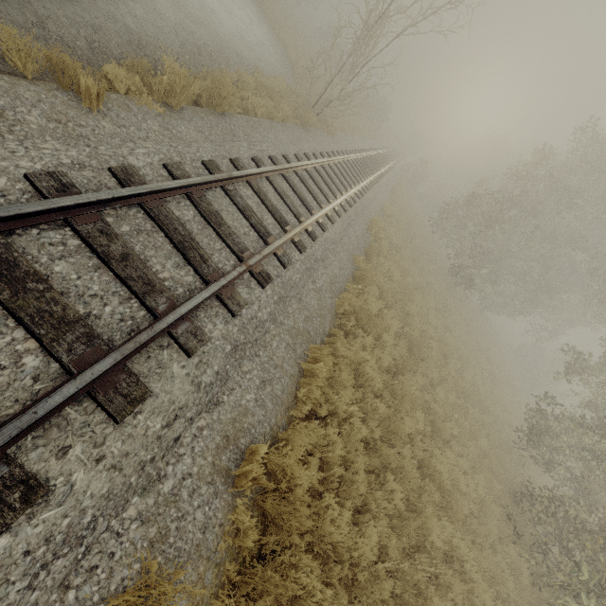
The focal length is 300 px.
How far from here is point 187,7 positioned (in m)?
11.1

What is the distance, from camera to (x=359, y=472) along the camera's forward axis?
519 centimetres

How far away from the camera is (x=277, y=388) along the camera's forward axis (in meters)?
4.55

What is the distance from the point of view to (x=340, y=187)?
471 inches

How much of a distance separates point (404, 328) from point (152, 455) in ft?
31.5

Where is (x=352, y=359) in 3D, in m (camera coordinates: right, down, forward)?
(1.10, 1.25, 6.73)

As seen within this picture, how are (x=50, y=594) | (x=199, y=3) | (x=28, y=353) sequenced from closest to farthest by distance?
(x=50, y=594) < (x=28, y=353) < (x=199, y=3)

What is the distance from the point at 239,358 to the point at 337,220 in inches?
276

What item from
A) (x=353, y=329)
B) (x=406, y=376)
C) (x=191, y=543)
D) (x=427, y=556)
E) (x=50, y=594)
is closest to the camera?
(x=50, y=594)

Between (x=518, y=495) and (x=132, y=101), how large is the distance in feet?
50.7

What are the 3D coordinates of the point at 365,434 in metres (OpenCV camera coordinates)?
(1.22, 2.58, 5.97)

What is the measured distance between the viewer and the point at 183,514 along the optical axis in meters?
2.86

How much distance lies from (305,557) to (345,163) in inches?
593

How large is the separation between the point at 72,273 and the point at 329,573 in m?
5.04

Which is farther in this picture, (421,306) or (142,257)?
(421,306)

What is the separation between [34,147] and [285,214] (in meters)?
4.64

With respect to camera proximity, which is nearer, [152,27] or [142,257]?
[142,257]

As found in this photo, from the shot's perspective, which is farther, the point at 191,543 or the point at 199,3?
the point at 199,3

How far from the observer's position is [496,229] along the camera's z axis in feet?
59.4

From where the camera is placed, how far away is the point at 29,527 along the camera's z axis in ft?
6.64

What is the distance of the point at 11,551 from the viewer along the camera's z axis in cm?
193
